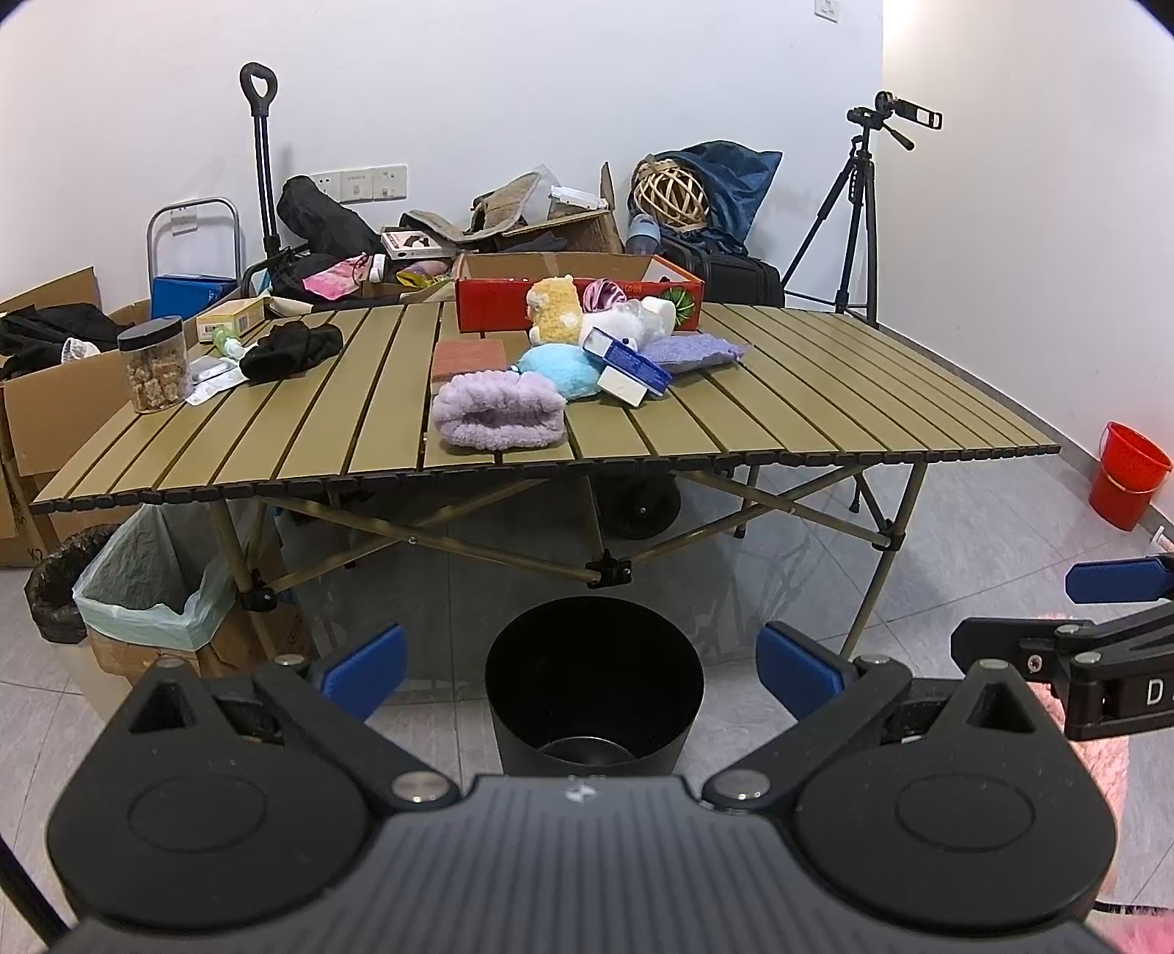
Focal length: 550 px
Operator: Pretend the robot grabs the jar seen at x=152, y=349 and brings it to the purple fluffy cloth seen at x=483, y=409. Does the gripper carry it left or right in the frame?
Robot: right
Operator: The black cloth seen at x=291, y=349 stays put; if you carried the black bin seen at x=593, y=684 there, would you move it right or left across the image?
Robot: left
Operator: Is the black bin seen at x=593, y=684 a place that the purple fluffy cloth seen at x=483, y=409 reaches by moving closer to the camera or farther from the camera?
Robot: farther
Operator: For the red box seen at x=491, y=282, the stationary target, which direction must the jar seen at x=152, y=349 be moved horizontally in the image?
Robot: right
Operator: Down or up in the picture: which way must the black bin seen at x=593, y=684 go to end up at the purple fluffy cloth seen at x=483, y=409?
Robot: up
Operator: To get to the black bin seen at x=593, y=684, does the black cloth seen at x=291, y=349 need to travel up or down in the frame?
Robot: down
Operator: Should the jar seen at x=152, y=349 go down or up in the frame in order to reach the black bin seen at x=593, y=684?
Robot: down
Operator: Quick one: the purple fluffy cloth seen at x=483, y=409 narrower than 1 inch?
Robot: no
